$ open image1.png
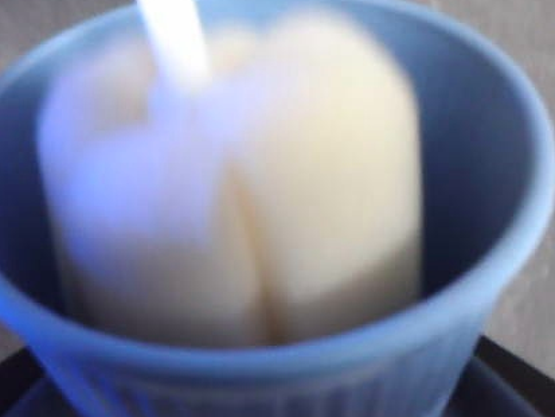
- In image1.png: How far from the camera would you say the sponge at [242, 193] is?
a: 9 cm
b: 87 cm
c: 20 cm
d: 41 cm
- a
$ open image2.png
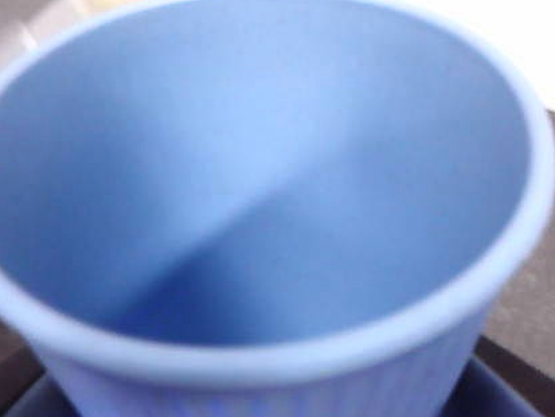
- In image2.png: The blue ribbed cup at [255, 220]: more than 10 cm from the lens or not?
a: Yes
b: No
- a
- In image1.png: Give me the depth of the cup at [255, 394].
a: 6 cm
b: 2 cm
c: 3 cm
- a
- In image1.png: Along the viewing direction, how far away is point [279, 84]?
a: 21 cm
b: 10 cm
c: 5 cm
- b
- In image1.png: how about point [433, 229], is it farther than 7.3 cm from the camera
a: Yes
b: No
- a
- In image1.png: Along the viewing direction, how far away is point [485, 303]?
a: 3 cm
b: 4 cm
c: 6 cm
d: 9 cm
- c
